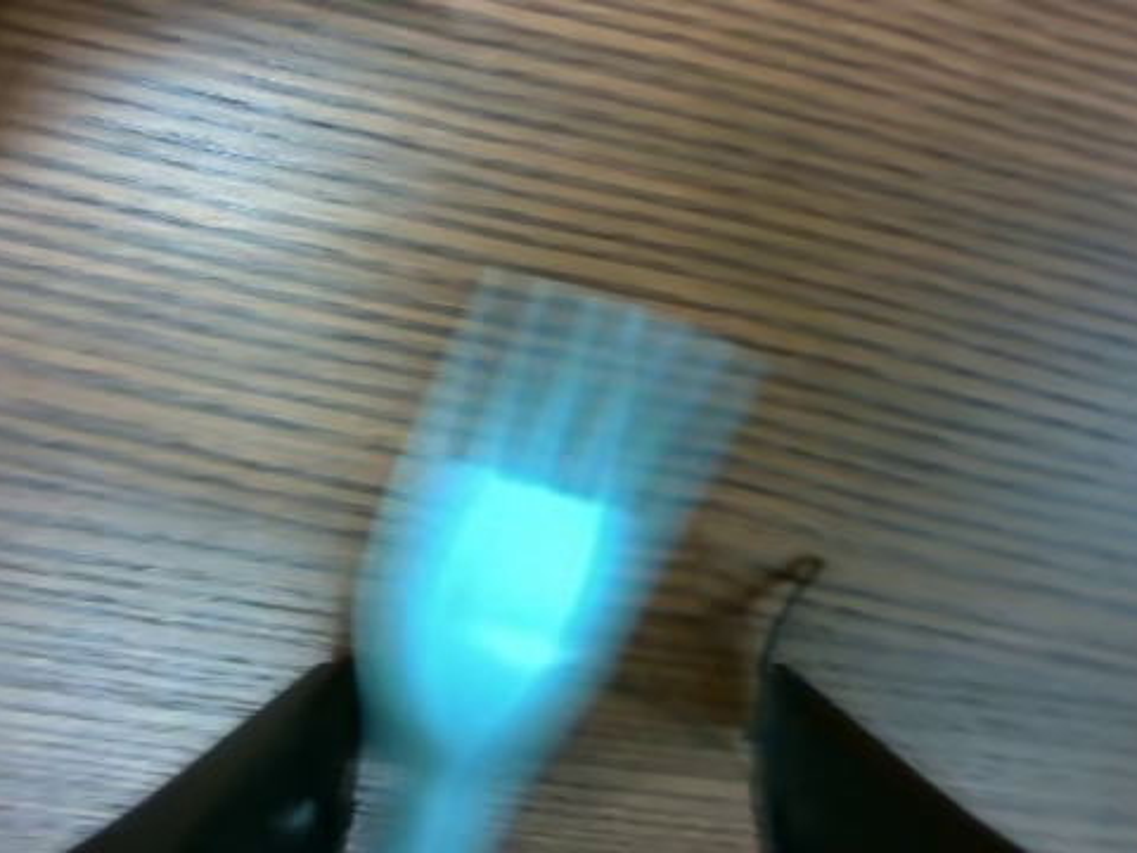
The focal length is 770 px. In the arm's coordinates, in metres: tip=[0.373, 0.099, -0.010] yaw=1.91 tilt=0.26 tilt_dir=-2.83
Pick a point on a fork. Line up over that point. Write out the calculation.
Fork: at (555, 484)
Going straight down, the gripper lands at: (553, 695)
Error right in the image ≈ 0.000 m
Error up in the image ≈ 0.028 m
Image right, in the arm's axes = (cos(yaw), sin(yaw)) = (cos(1.91), sin(1.91)) = (-0.333, 0.943)
Image up, in the arm's axes = (-sin(yaw), cos(yaw)) = (-0.943, -0.333)
Move = error right × image right + error up × image up = 0.000 × (-0.333, 0.943) + 0.028 × (-0.943, -0.333) = (-0.026, -0.009) m
New position = tip + move = (0.373, 0.099) + (-0.026, -0.009) = (0.347, 0.090) m
Distance to move = √((-0.026)² + (-0.009)²) = 0.028 m
Lined up before the move (within 0.02 m)? 0.028 ≥ 0.02, so no
